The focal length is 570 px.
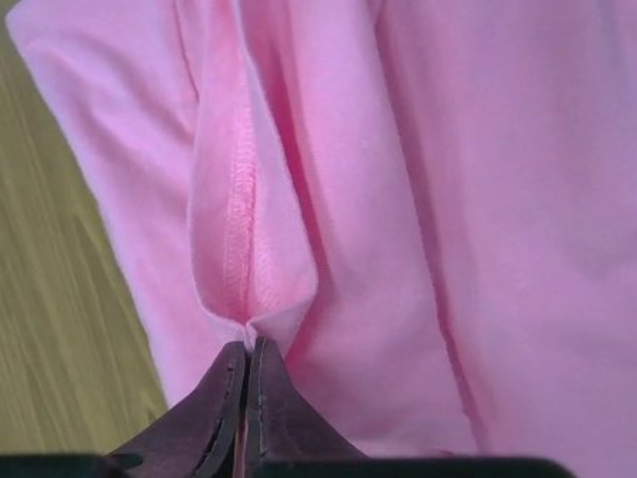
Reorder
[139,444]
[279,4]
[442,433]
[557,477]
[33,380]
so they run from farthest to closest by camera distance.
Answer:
[33,380] → [279,4] → [442,433] → [139,444] → [557,477]

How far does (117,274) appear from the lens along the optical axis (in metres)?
0.253

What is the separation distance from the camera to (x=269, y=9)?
184 millimetres

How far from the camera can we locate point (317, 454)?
75 millimetres

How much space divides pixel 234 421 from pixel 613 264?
0.122m

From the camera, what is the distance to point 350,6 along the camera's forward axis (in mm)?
173

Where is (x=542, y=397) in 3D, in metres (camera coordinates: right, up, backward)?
(0.067, -0.048, -0.171)

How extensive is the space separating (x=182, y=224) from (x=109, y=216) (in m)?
0.030

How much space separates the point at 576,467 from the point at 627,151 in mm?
91

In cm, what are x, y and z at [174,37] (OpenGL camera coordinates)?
(-5.5, 7.6, -21.5)

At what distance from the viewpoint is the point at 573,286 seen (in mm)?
167

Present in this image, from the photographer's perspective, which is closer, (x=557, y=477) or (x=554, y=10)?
(x=557, y=477)

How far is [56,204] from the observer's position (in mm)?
269

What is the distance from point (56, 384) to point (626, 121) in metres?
0.266

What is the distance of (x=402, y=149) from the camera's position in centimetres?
17.1

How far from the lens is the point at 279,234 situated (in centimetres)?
16.2

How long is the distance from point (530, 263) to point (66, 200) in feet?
0.686

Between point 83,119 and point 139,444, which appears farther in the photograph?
point 83,119

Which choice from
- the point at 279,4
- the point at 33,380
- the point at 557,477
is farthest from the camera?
the point at 33,380

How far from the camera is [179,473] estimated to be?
6.5cm

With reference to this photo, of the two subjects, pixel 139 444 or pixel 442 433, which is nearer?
pixel 139 444

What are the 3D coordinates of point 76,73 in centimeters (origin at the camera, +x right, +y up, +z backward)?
(-9.8, 6.7, -22.5)

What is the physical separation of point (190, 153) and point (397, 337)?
0.103 m
